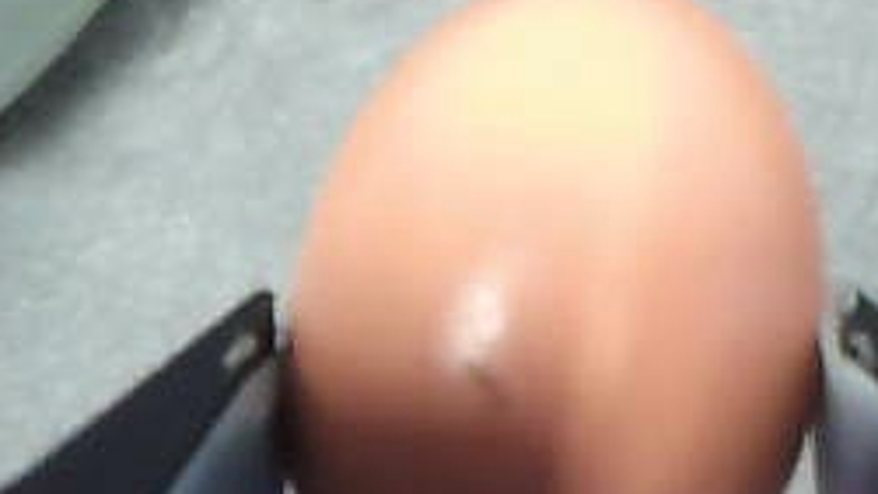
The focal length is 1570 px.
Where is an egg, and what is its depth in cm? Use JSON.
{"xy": [550, 383], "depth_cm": 10.4}
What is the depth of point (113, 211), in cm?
32.9
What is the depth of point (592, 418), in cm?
10.4
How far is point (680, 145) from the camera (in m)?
0.114
